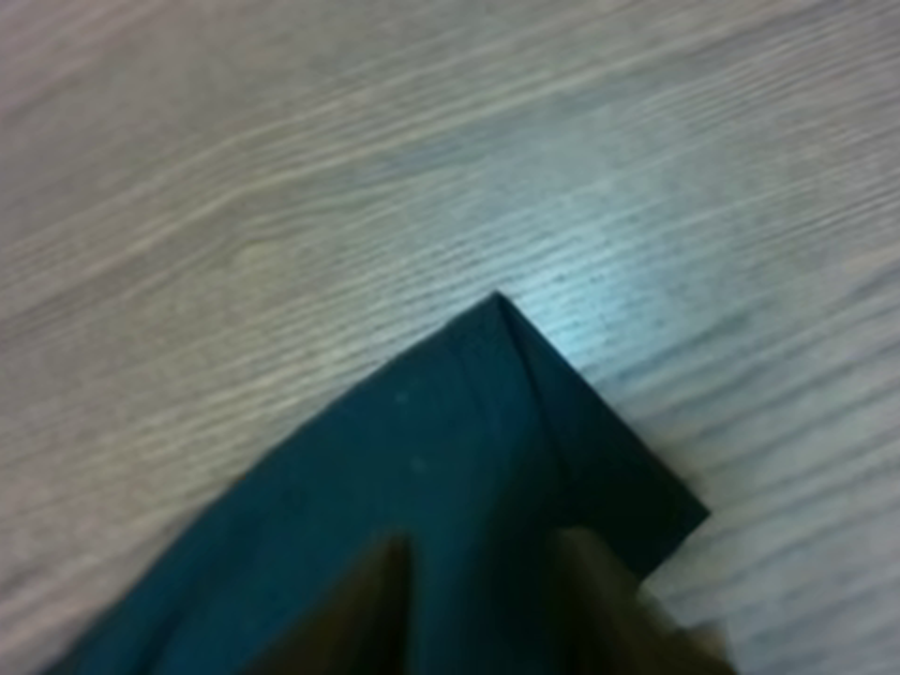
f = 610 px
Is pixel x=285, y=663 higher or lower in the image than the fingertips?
Lower

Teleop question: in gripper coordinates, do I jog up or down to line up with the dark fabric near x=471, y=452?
Down

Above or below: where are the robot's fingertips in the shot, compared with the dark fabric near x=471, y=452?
Below

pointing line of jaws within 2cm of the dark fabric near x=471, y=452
No

